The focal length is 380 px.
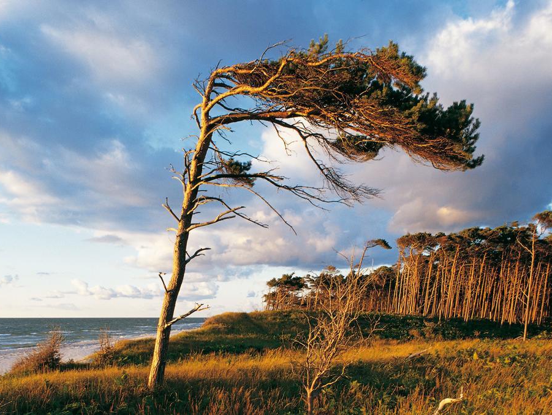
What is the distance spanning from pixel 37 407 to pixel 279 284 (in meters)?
42.8

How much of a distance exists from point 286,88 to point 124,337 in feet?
127

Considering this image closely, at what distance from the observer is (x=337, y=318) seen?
19.3 feet

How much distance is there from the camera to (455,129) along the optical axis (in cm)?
878

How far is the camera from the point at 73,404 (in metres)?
6.57

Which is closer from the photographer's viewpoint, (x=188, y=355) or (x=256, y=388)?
(x=256, y=388)

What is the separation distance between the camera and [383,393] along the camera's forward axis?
295 inches

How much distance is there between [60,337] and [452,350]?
14112mm

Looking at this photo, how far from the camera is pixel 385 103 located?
8.36 meters

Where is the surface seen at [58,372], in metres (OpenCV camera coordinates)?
(-6.56, 4.96, 11.50)

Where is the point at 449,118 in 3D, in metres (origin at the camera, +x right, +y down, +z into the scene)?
(3.98, -2.03, 8.70)

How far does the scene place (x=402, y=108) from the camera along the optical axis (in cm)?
843

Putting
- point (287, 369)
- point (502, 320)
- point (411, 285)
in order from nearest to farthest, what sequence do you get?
point (287, 369), point (502, 320), point (411, 285)

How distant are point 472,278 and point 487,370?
128 ft

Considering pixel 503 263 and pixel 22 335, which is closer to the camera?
pixel 503 263

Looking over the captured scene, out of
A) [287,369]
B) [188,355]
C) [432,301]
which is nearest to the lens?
[287,369]

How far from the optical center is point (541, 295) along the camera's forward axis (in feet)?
163

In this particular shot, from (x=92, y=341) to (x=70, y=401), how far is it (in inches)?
1359

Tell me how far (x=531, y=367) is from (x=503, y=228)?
33.8 m

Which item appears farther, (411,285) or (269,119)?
(411,285)

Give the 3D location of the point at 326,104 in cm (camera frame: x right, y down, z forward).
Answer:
(111, -224, 829)

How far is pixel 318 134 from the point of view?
28.8 ft

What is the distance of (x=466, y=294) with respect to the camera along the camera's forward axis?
45.9 metres
